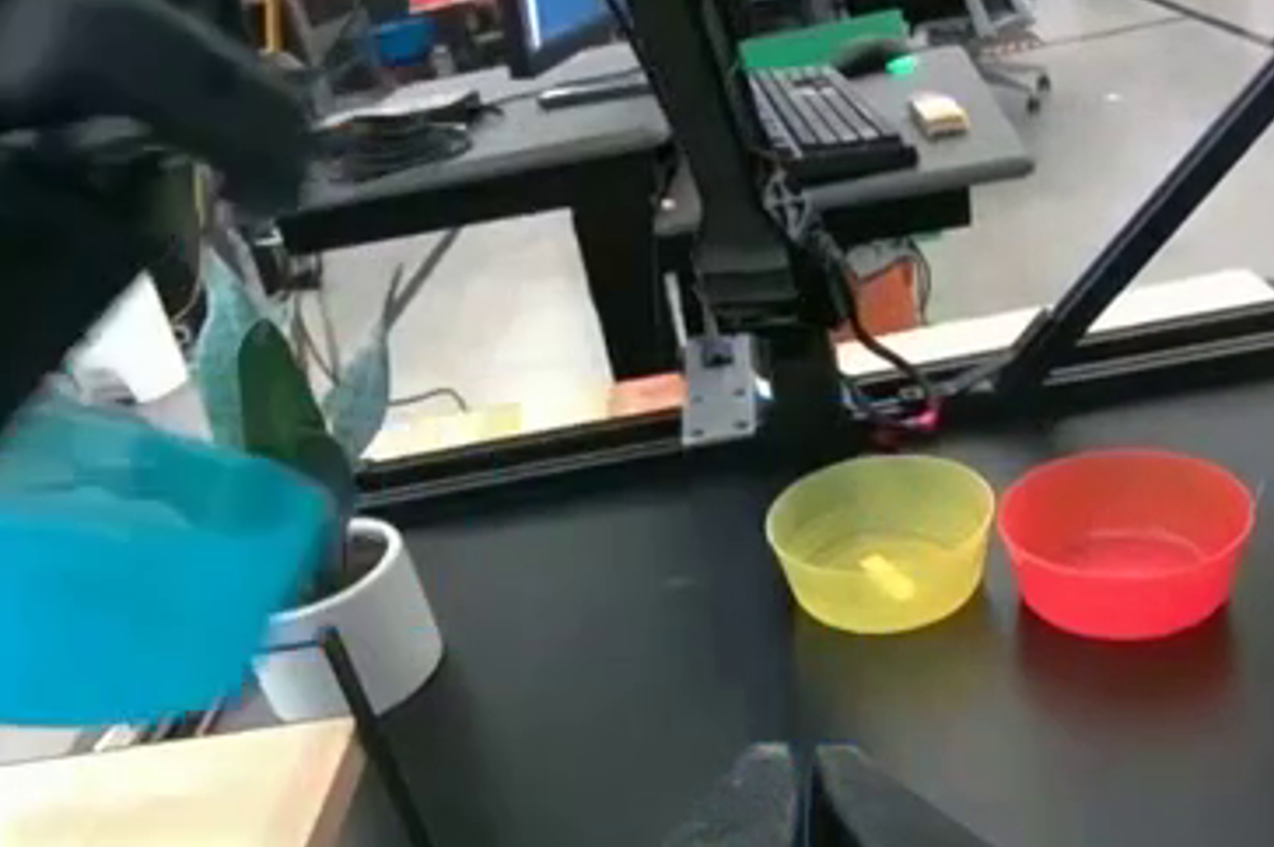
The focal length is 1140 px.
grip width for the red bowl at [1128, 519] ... 11 cm.
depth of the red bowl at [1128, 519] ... 60 cm.
